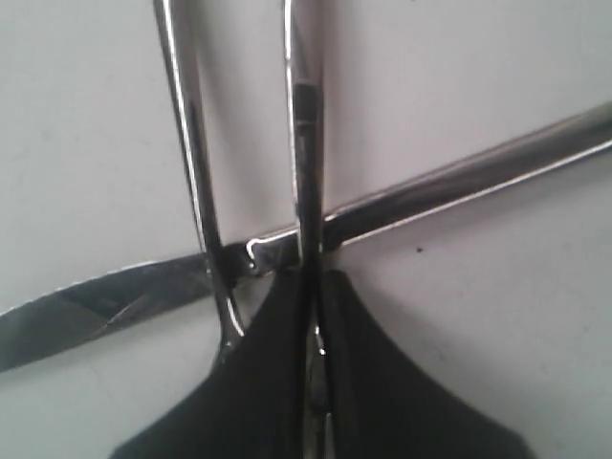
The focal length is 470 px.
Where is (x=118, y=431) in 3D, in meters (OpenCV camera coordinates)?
(-0.055, 0.065, 0.139)

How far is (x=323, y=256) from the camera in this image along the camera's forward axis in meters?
0.124

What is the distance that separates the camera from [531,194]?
117 mm

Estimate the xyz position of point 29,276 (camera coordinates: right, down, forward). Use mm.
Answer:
(-75, 18, 129)

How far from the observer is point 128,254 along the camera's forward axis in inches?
4.96

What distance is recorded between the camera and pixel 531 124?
113 millimetres

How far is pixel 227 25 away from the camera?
0.366ft

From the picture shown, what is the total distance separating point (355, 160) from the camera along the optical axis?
11.7 centimetres

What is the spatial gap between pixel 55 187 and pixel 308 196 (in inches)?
2.57

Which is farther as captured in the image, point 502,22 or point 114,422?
point 114,422

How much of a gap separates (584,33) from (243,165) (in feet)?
0.280

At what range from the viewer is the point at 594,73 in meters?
0.110

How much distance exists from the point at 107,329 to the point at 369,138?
0.289ft

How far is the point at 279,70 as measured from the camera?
113mm

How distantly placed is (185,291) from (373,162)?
6.1cm

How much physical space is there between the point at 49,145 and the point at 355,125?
0.254ft

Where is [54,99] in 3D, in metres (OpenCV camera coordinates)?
(-0.062, -0.027, 0.118)

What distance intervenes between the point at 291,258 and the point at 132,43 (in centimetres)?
6.6

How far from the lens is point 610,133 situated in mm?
113
